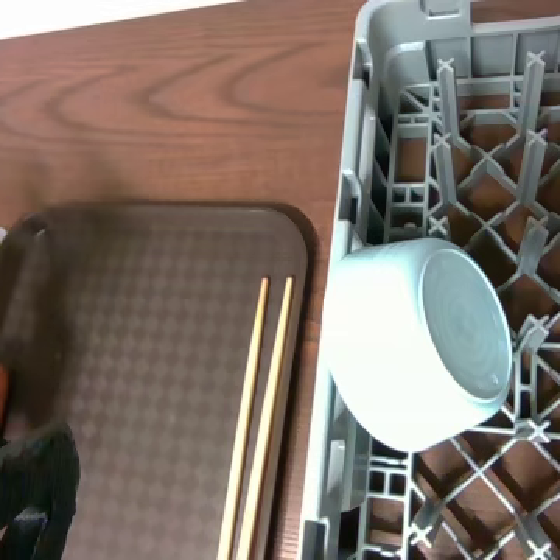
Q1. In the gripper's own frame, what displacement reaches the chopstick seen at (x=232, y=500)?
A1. 0.079 m left; 0.218 m down; 0.184 m forward

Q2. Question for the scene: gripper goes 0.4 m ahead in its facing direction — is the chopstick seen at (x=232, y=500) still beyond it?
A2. no

